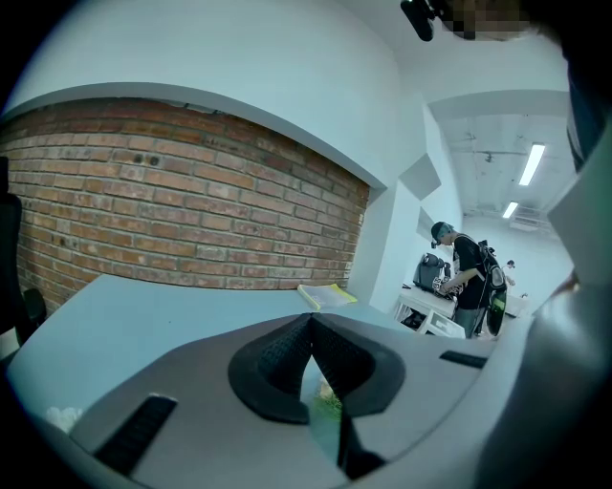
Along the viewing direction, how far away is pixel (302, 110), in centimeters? 41.9 centimeters.
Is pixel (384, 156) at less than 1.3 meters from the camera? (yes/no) Yes.
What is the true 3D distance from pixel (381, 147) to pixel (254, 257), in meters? 0.861 meters.
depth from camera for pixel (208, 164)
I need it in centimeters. 42.4 centimeters.
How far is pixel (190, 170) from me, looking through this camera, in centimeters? 39.5 centimeters.
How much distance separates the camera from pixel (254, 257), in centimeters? 58.3 centimeters.
